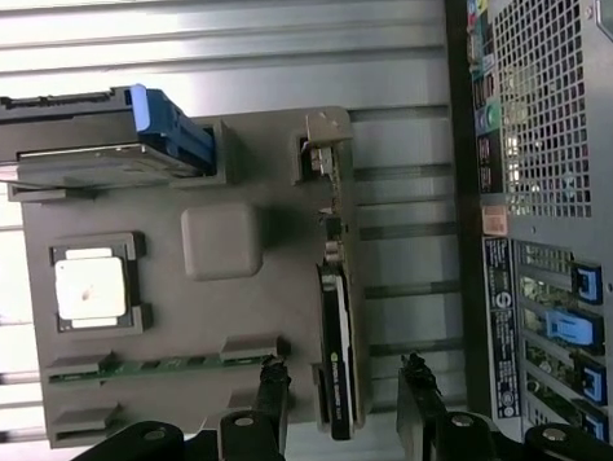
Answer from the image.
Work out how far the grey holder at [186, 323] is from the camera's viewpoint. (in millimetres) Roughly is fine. Its depth is about 336 millimeters.
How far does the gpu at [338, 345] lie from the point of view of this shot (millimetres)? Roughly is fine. 263 millimeters from the camera.
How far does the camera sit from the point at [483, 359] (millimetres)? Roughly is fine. I'd estimate 333 millimeters.
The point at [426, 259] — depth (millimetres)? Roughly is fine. The camera is 343 millimeters from the point at [426, 259].
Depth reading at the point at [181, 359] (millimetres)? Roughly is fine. The depth is 329 millimeters.
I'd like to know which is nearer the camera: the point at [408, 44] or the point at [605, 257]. The closer one is the point at [605, 257].
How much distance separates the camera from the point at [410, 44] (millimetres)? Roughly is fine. That's 336 millimeters.
